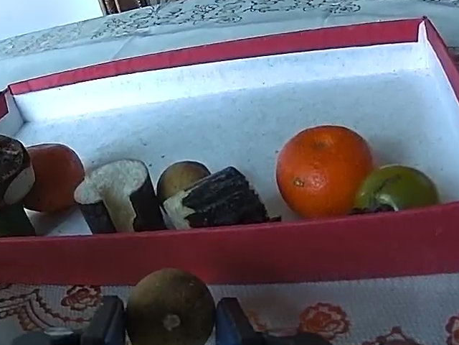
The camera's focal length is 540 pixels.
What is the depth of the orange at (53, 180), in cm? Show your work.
Actual size ≈ 3.7 cm
Edge pixels: (50, 212), (58, 144)
Size in pixels = √((58 - 50)² + (212 - 144)²) = 68 px
Distance = focal length · actual size / size in pixels = 540 · 3.7 / 68 = 29.4 cm
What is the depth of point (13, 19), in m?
0.98
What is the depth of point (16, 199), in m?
0.25
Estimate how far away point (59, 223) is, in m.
0.28
